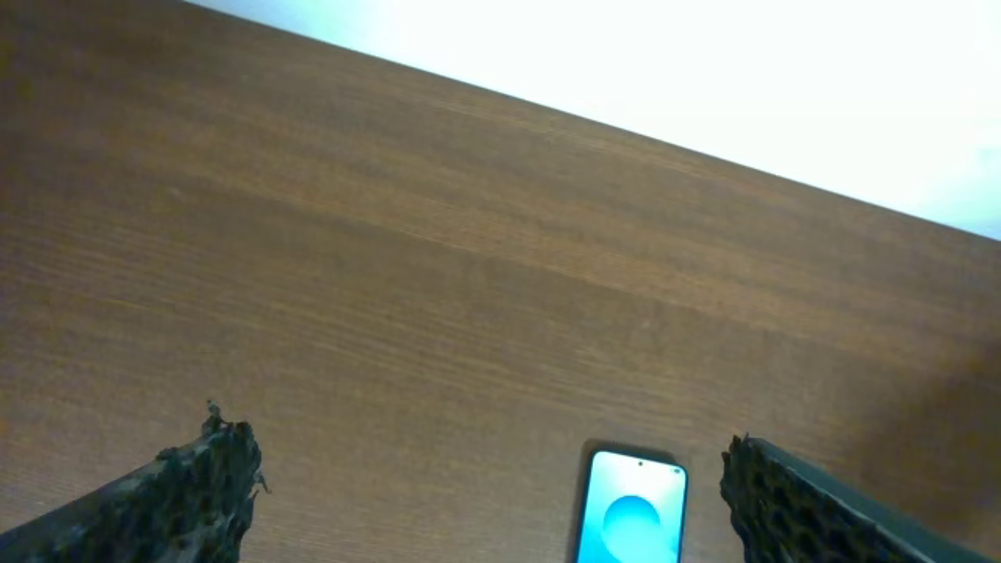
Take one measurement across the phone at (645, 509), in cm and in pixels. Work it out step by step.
True size: about 7.9 cm
Endpoints: (580, 503), (684, 514)
Size in the image = sqrt((684 - 580)^2 + (514 - 503)^2) = 105 px
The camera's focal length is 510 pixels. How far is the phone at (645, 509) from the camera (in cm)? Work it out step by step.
Distance from the camera = focal length * true size / size in the image = 510 * 7.9 / 105 = 38.4 cm
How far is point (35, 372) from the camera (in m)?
0.34
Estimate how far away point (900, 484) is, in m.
0.41
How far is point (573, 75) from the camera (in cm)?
40.9
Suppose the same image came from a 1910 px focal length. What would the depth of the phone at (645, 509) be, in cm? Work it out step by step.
Distance from the camera = focal length * true size / size in the image = 1910 * 7.9 / 105 = 143.7 cm
